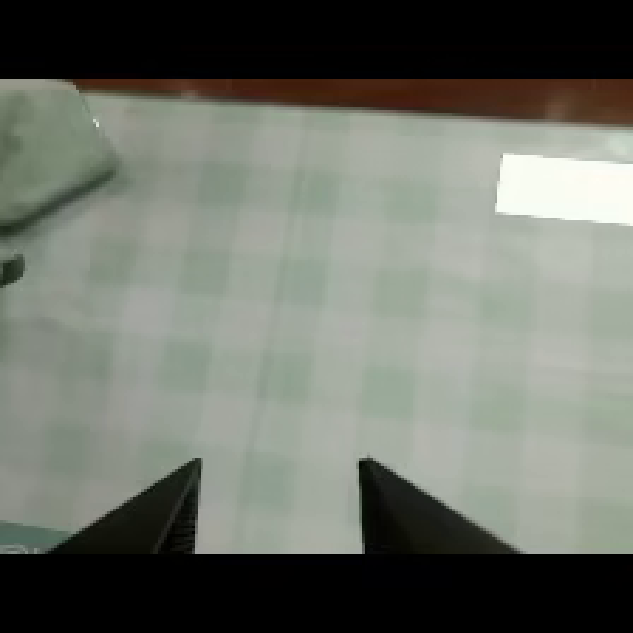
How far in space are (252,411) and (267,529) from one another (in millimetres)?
87

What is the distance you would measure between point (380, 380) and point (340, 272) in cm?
9.4

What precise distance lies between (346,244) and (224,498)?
222 mm

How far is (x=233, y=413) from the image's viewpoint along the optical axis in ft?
1.604

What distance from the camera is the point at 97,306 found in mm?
530

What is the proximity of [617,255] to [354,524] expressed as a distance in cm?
28.8

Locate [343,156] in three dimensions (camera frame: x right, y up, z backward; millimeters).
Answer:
(58, 165, -547)

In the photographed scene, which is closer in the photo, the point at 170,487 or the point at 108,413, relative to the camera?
the point at 170,487

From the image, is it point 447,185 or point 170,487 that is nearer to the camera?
point 170,487

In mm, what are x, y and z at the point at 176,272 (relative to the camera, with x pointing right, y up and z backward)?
(-81, 65, -532)

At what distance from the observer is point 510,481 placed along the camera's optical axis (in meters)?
0.454

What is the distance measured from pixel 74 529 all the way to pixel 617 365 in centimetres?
41.3

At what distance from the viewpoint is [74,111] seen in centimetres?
58.4

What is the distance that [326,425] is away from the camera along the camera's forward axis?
0.479 meters

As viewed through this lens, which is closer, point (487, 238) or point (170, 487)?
point (170, 487)

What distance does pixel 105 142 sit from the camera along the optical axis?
57.2 cm

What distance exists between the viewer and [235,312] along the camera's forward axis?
516 mm

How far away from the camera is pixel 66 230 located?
1.818 ft

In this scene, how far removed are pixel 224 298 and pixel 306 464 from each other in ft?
0.489

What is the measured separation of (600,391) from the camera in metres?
0.467

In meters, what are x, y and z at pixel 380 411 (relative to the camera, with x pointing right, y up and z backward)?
(0.078, -0.044, -0.478)
